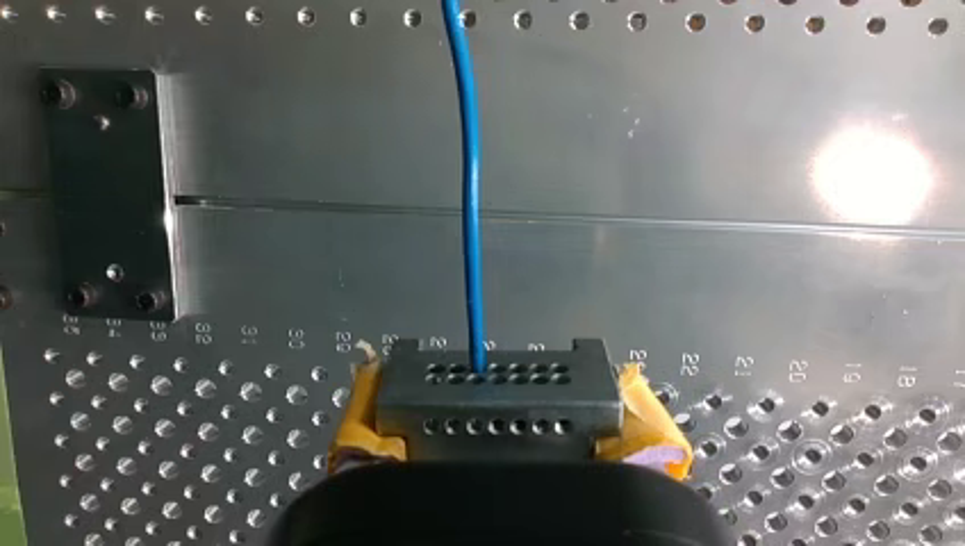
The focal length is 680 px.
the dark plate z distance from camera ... 11 inches
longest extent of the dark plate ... 4 inches
